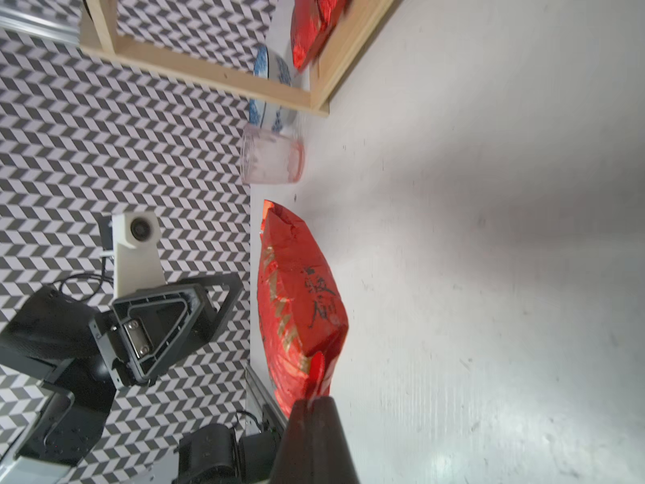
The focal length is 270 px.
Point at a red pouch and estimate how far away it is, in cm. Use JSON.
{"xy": [304, 325], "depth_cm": 8.7}
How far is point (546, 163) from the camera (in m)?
0.118
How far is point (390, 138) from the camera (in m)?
0.203
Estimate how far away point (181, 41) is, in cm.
63.8
